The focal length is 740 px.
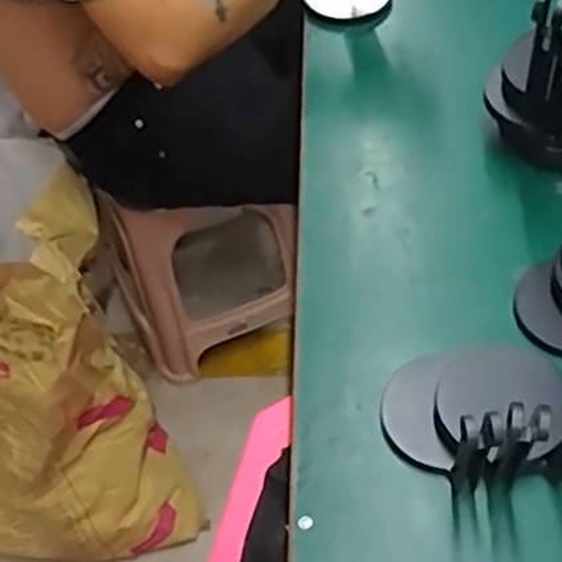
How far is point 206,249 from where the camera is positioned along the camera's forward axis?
1628 mm

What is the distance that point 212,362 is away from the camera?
4.738ft

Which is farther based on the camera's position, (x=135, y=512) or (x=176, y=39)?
(x=135, y=512)

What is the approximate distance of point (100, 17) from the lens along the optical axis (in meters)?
0.758

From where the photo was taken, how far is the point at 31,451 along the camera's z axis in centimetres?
102.9

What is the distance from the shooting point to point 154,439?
4.282 feet

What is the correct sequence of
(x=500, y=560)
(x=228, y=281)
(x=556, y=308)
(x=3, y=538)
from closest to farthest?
(x=500, y=560)
(x=556, y=308)
(x=3, y=538)
(x=228, y=281)

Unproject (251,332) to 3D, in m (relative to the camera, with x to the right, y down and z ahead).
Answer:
(-0.054, 0.104, 1.434)

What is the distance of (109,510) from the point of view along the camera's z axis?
3.749ft

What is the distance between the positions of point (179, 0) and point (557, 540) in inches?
22.78

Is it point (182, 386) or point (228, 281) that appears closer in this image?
point (182, 386)

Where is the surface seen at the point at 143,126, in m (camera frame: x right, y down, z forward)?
(-0.169, -0.187, 1.001)

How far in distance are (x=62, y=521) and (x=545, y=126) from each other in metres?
0.887

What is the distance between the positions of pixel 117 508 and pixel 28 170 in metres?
0.527

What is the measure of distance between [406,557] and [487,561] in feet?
0.187

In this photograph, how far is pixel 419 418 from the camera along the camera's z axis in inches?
21.23

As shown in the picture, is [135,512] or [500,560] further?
[135,512]

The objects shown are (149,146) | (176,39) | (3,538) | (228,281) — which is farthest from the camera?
(228,281)

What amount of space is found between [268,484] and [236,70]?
515 mm

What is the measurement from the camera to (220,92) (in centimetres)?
98.9

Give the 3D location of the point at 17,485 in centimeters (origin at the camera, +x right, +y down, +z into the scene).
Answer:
(-37.7, 29.9, 107.4)

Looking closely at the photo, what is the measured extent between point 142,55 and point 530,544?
578mm

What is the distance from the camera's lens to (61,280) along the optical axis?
0.862 metres
